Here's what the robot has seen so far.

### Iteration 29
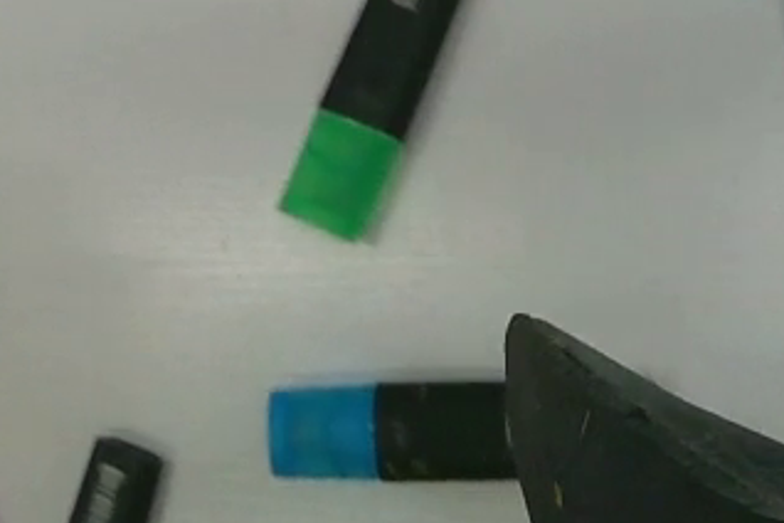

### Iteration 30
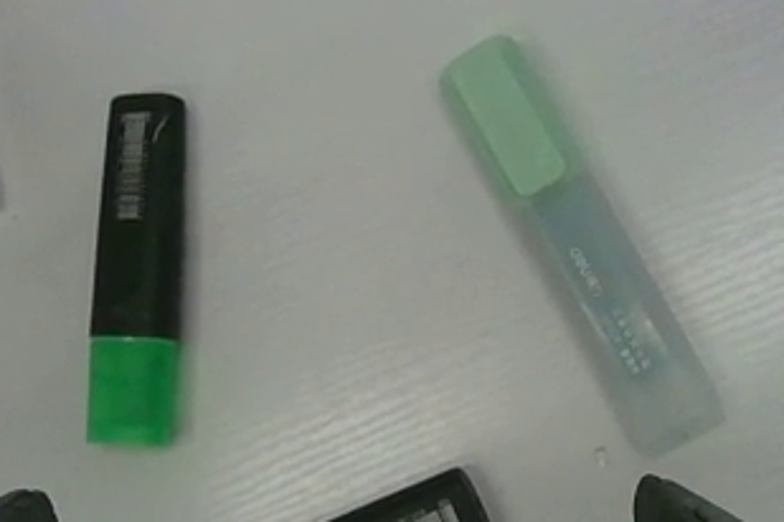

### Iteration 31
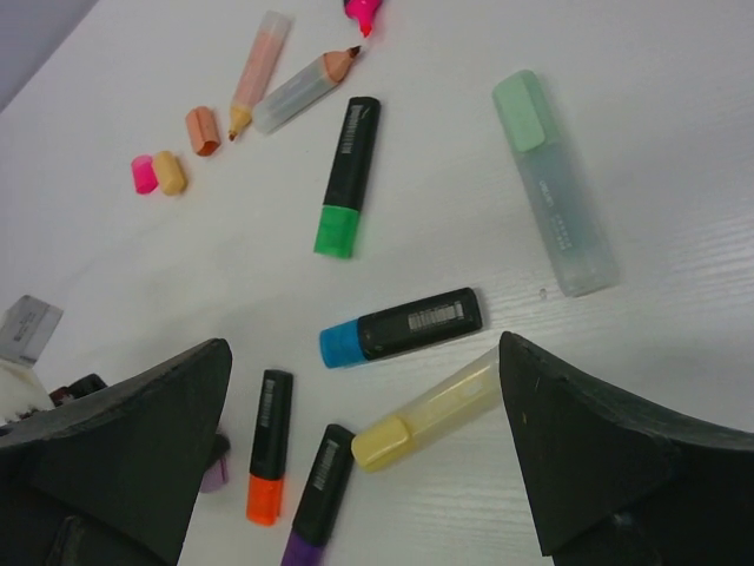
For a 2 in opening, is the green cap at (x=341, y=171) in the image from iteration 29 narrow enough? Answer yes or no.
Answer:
Yes.
